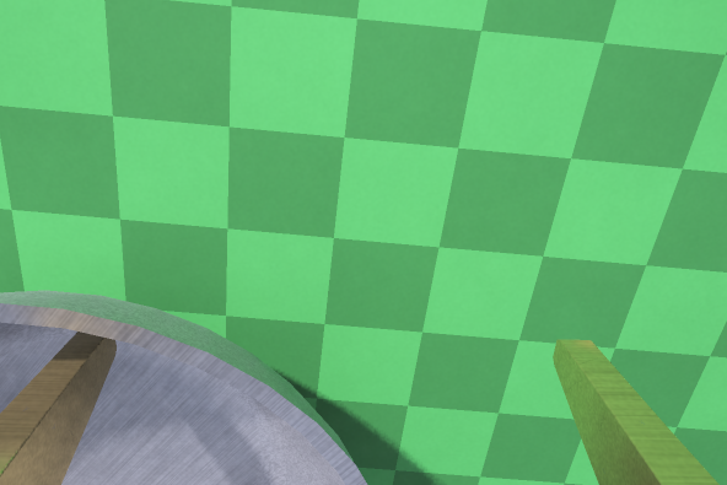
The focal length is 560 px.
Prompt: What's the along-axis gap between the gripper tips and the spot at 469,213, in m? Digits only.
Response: 0.013

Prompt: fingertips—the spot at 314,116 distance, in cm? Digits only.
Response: 3.8

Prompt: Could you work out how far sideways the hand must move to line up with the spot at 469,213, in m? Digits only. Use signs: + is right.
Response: 0.023

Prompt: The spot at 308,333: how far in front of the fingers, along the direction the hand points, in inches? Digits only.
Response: 0.5

